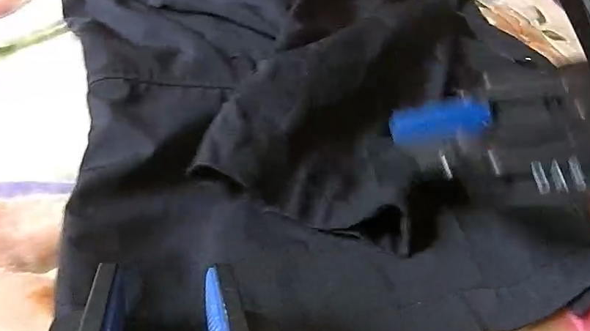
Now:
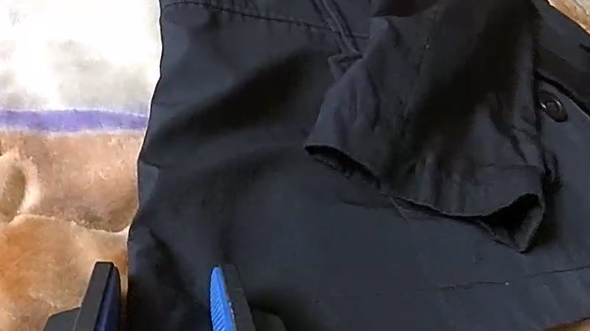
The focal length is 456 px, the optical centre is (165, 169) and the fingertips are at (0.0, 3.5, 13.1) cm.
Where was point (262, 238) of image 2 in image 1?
[178, 269]
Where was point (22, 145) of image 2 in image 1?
out of view
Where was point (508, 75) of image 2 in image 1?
[414, 95]
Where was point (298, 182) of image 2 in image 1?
[208, 217]
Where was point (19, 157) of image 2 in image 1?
out of view
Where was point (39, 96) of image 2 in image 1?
out of view
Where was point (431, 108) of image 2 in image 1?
[309, 128]
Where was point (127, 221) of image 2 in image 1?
[53, 264]
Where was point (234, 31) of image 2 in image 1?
[152, 100]
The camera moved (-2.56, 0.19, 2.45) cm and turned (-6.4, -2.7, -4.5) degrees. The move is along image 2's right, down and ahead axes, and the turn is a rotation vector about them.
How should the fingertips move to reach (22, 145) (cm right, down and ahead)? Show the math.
Match in image 1: out of view, so can't triangulate
Depth by eye ~ 17.0 cm
Right of the camera ~ -5.5 cm
Down from the camera ~ -0.9 cm
From the fingertips = (right, down, depth) - fingertips = (-5.5, -0.9, 17.0) - (0.0, 3.5, 13.1) = (-5.5, -4.4, 3.9) cm
Between the fingers? no
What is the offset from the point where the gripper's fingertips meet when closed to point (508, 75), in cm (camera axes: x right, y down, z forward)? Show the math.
Match in image 1: (414, 95)
Lens distortion: too large to triangulate
Depth by eye ~ 19.9 cm
Right of the camera ~ 19.3 cm
Down from the camera ~ -5.3 cm
From the fingertips = (right, down, depth) - fingertips = (19.3, -5.3, 19.9) - (0.0, 3.5, 13.1) = (19.3, -8.8, 6.8) cm
Between the fingers? no
